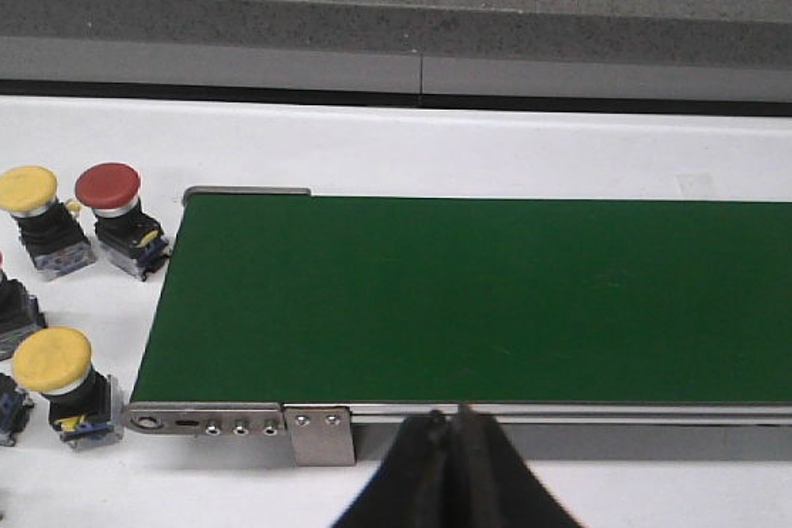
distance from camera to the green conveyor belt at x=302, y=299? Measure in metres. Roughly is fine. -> 0.39 metres
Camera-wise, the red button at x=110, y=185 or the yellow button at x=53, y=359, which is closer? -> the yellow button
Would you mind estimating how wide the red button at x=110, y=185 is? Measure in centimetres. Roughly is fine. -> 4 centimetres
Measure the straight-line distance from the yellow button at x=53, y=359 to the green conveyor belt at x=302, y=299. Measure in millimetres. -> 127 millimetres
